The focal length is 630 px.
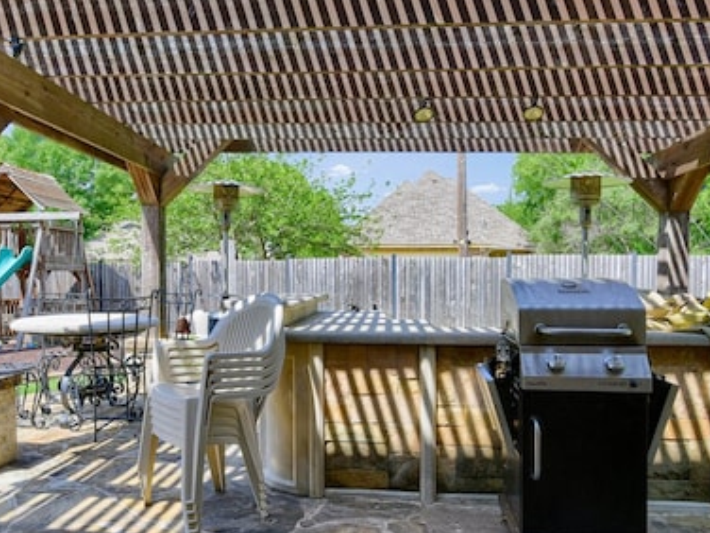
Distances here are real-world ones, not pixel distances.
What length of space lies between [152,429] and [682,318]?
273 centimetres

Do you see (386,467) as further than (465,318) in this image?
No

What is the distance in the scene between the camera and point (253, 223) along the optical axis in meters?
14.6

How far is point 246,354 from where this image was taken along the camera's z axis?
2.85m

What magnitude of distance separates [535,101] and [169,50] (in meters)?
2.87

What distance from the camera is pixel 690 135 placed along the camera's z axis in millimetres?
6196

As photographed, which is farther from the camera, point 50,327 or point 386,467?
point 50,327

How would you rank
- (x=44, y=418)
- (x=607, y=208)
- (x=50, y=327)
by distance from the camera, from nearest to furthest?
(x=50, y=327), (x=44, y=418), (x=607, y=208)

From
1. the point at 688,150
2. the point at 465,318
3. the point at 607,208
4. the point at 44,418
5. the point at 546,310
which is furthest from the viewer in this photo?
the point at 607,208

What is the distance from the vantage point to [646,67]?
4450mm

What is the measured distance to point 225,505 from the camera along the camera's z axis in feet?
10.3

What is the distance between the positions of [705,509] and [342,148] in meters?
4.38

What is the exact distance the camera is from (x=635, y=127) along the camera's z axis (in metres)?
6.20

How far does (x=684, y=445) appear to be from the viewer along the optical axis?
3207 mm

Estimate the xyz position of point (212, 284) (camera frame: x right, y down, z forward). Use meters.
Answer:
(-2.69, 0.34, 11.63)

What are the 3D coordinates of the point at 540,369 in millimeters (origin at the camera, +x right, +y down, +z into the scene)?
(704, 395, 2459)

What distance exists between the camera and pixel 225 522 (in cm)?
291

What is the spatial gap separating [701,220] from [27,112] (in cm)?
1623

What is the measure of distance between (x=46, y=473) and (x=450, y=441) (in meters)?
2.31

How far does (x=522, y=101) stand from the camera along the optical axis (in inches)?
210

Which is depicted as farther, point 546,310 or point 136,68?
point 136,68

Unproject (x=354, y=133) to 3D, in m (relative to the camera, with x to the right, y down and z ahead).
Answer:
(-0.02, -1.29, 6.15)

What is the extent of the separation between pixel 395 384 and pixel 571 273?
8963 mm
